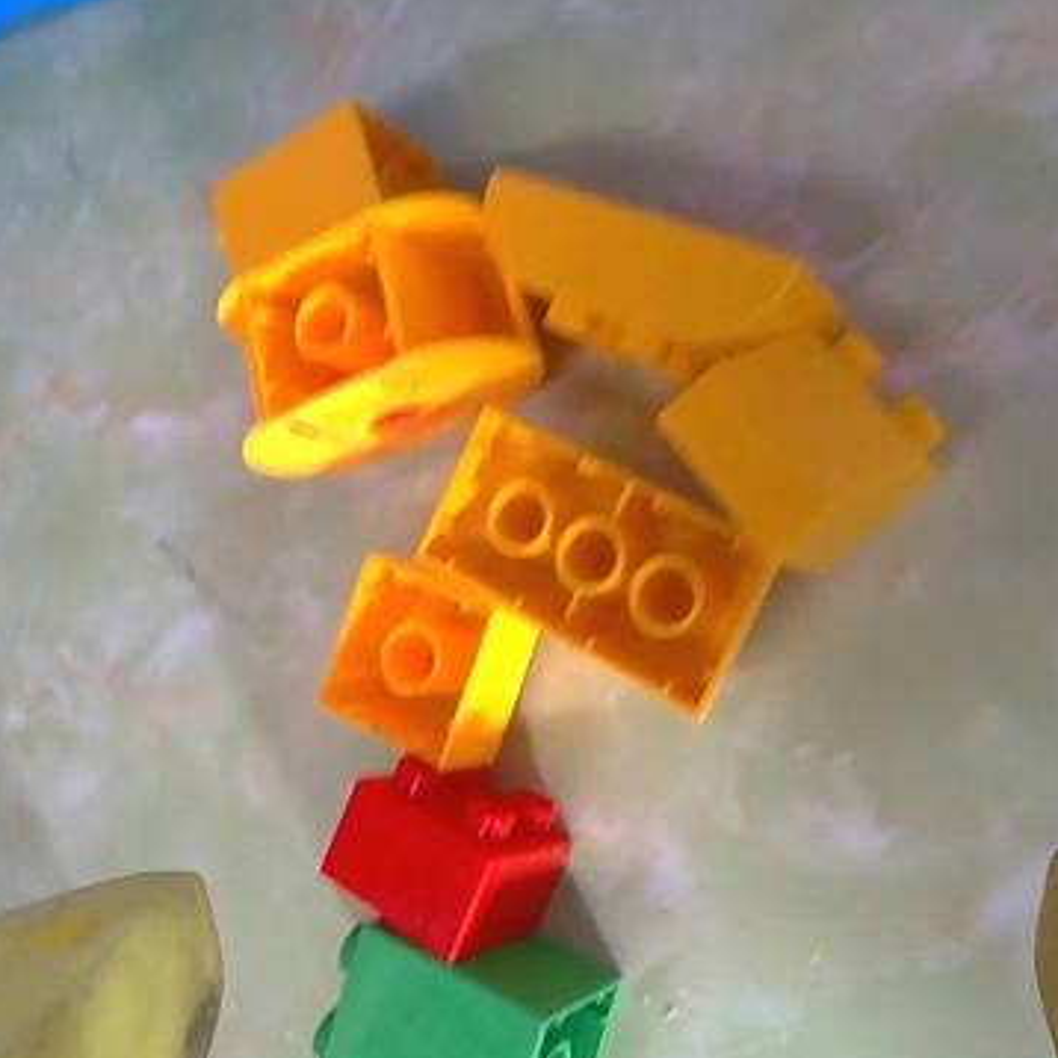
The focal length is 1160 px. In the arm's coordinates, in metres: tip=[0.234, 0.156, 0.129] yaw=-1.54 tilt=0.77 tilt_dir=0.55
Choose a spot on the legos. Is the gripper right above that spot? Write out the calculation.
Legos: pixel (598, 551)
Spot straight below the gripper: (924, 808)
Gap right in the image ≈ -0.051 m
Gap up in the image ≈ 0.046 m
Image right, in the arm's axes = (cos(yaw), sin(yaw)) = (cos(-1.54), sin(-1.54)) = (0.031, -1.000)
Image up, in the arm's axes = (-sin(yaw), cos(yaw)) = (1.000, 0.031)
Move = gap right × image right + gap up × image up = -0.051 × (0.031, -1.000) + 0.046 × (1.000, 0.031) = (0.044, 0.052) m
Target = tip + move = (0.234, 0.156) + (0.044, 0.052) = (0.278, 0.208) m
Distance to move = √(0.044² + 0.052²) = 0.068 m
Lined up (within 0.02 m)? 0.068 ≥ 0.02, so no
